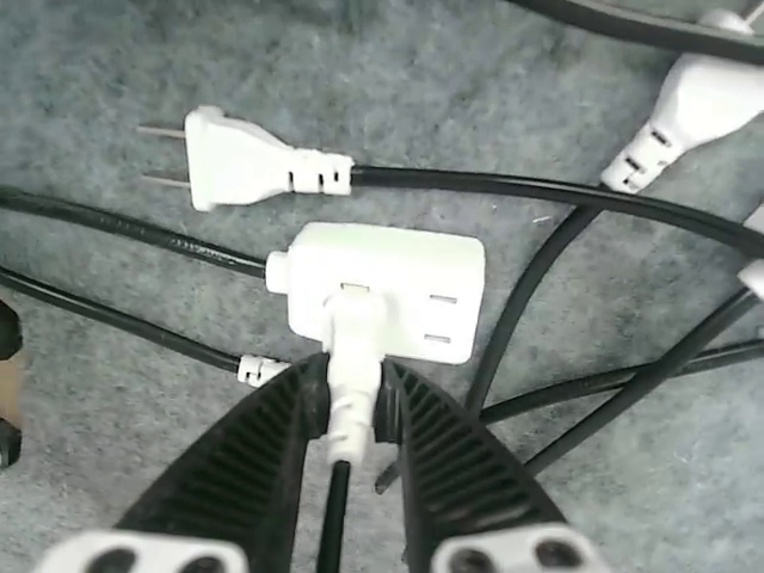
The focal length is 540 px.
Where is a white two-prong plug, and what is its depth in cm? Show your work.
Position in the image: (355, 336)
Endpoints: (327, 376), (380, 377)
Apparent size = sqrt((380 - 327)^2 + (377 - 376)^2) = 53 px
Real size: about 1.2 cm
Distance = focal length * real size / apparent size = 540 * 1.2 / 53 = 12.2 cm
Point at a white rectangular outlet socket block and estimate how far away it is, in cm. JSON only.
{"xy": [406, 288], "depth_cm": 14.0}
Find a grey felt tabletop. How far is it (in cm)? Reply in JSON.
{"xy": [121, 72], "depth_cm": 13.4}
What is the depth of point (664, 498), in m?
0.174
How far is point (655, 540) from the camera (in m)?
0.182
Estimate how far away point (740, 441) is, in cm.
16.2
